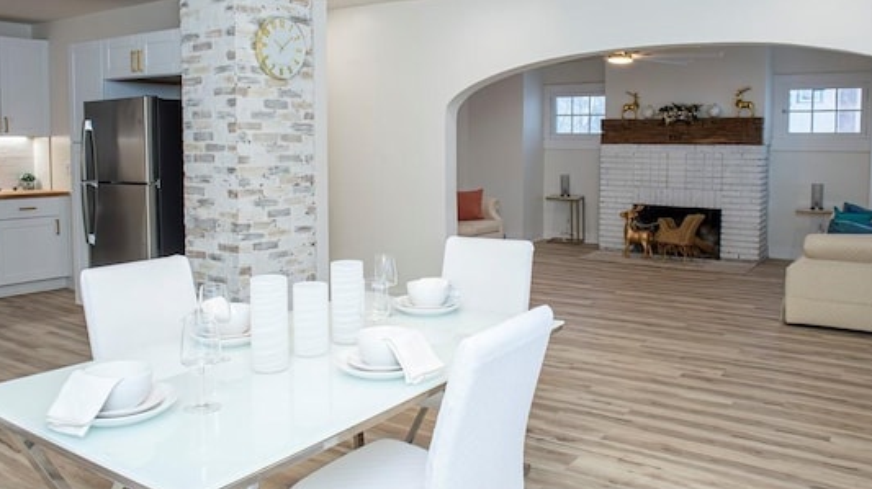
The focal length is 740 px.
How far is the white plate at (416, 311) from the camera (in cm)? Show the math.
Edge pixels: (392, 305), (460, 307)
Actual size ≈ 25.2 cm
Size in the image = √((460 - 392)² + (307 - 305)²) = 68 px
Distance from the camera = focal length × actual size / size in the image = 740 × 25.2 / 68 = 274.2 cm
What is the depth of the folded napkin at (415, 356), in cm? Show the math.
Edge pixels: (397, 328), (423, 380)
Actual size ≈ 16.0 cm
Size in the image = √((423 - 397)² + (380 - 328)²) = 58 px
Distance from the camera = focal length × actual size / size in the image = 740 × 16.0 / 58 = 204.1 cm
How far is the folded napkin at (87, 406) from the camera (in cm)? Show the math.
Edge pixels: (96, 374), (60, 433)
Actual size ≈ 16.0 cm
Size in the image = √((96 - 60)² + (433 - 374)²) = 69 px
Distance from the camera = focal length × actual size / size in the image = 740 × 16.0 / 69 = 171.6 cm
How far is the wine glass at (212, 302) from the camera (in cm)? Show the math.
Edge pixels: (218, 283), (218, 322)
Actual size ≈ 11.5 cm
Size in the image = 322 - 283 = 39 px
Distance from the camera = focal length × actual size / size in the image = 740 × 11.5 / 39 = 218.2 cm
